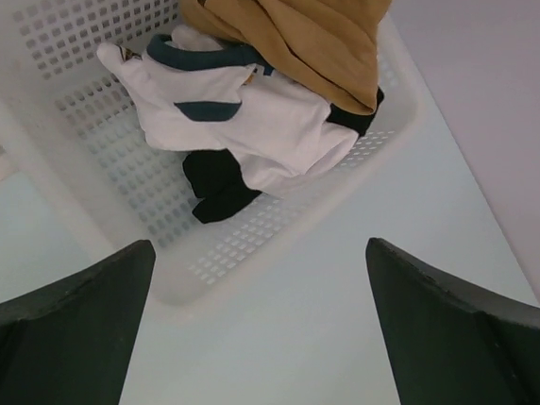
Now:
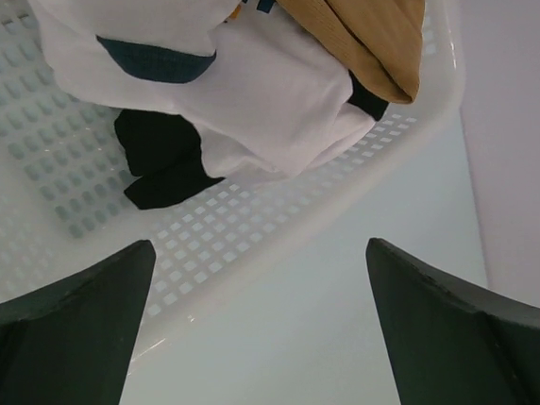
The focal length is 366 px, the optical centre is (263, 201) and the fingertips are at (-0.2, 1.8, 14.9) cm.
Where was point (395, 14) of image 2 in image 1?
[352, 63]
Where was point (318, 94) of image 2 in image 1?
[308, 115]
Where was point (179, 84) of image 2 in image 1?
[222, 122]
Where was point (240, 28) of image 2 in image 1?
[254, 86]
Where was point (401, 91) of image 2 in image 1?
[365, 106]
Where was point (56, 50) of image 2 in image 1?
[147, 120]
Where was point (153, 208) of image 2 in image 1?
[212, 221]
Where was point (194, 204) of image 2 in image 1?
[242, 215]
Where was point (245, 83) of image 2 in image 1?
[262, 116]
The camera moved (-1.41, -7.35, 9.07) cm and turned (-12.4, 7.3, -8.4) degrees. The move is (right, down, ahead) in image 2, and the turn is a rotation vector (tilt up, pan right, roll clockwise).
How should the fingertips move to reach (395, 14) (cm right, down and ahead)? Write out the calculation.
Match in image 1: (352, 63)
Lens distortion: small
Without the rotation = (352, 63) rotated by (12.4, -7.3, 8.4) degrees = (337, -18)
Parallax in x = 337 − 395 = -58 px
Pixels from centre = 337 − 263 = 74 px
Depth = (focal length × move right − pixels from centre × move ahead) ÷ parallax = (366 × (-1.41) − 74 × 9.07) ÷ (-58) = (-516.06 − 671.18) ÷ (-58) = -1187.24 ÷ (-58) = 20.5 cm
Right of the camera = (x − centre x) × depth ÷ focal length = (395 − 263) × 20.5 ÷ 366 = 7.4 cm
Down from the camera = (y − centre y) × depth ÷ focal length = (14 − 201) × 20.5 ÷ 366 = -10.5 cm
From the fingertips = (right, down, depth) − fingertips = (7.4, -10.5, 20.5) − (-0.2, 1.8, 14.9) = (7.6, -12.3, 5.6) cm
Would closing now pinch that exact spot? no
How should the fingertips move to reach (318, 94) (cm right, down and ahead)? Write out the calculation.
Match in image 1: (308, 115)
Lens distortion: small
Without the rotation = (308, 115) rotated by (12.4, -7.3, 8.4) degrees = (282, 32)
Parallax in y = 32 − 94 = -62 px
Pixels from centre = 32 − 201 = -169 px
Depth = (focal length × move down − pixels from centre × move ahead) ÷ parallax = (366 × (-7.35) − (-169) × 9.07) ÷ (-62) = (-2690.1 − (-1532.83)) ÷ (-62) = -1157.27 ÷ (-62) = 18.7 cm
Right of the camera = (x − centre x) × depth ÷ focal length = (318 − 263) × 18.7 ÷ 366 = 2.8 cm
Down from the camera = (y − centre y) × depth ÷ focal length = (94 − 201) × 18.7 ÷ 366 = -5.5 cm
From the fingertips = (right, down, depth) − fingertips = (2.8, -5.5, 18.7) − (-0.2, 1.8, 14.9) = (3.0, -7.3, 3.8) cm
Would closing now pinch that exact spot? no
